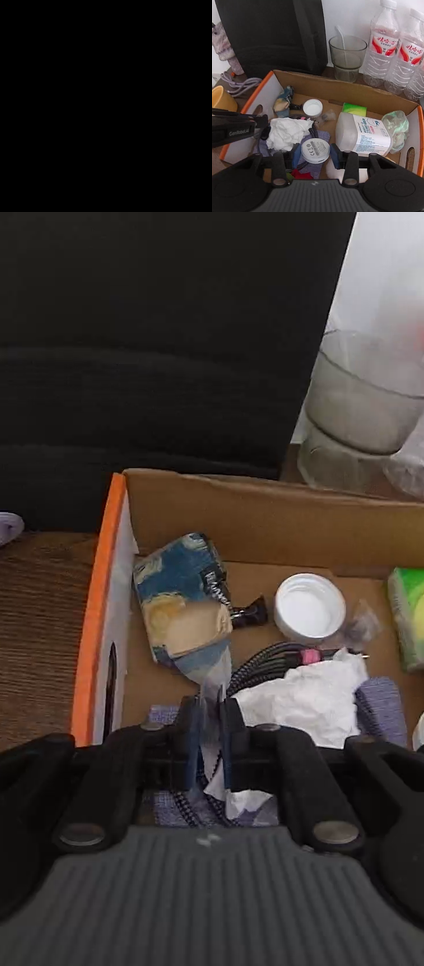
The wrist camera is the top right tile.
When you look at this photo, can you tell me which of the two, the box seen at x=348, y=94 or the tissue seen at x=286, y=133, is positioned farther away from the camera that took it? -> the box
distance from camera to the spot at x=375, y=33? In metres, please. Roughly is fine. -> about 0.19 m
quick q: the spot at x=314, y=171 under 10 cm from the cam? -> no
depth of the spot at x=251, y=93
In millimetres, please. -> about 330 mm
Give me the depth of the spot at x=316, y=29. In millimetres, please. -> about 226 mm
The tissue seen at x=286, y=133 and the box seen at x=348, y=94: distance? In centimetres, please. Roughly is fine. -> about 14 cm
